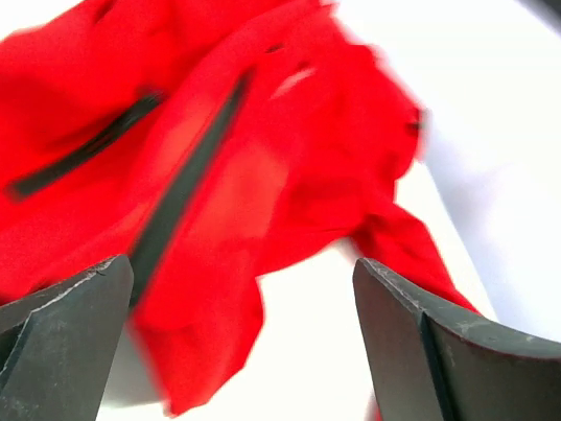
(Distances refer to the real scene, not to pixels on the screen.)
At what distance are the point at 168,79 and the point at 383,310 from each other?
0.34 m

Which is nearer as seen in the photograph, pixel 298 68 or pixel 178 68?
pixel 178 68

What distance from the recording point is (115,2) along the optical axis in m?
0.37

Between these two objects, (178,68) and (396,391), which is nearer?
(396,391)

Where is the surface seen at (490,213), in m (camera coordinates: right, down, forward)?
(0.396, 0.006, 0.796)

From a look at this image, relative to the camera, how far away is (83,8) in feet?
1.14

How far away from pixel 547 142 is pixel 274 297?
60.4 centimetres

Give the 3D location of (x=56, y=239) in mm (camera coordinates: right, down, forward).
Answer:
(-147, 19, 259)

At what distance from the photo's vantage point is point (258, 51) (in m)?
0.41

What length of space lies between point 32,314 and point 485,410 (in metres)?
0.09

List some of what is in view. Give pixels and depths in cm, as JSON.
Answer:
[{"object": "zipper", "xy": [190, 176], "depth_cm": 28.3}]

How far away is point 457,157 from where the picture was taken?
842mm

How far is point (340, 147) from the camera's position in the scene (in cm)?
53.2

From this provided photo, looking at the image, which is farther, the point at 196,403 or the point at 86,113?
the point at 86,113

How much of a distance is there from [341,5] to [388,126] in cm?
32.3

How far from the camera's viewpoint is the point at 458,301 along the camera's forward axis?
1.669 feet

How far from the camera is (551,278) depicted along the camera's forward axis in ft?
2.38

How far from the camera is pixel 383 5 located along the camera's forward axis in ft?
2.61
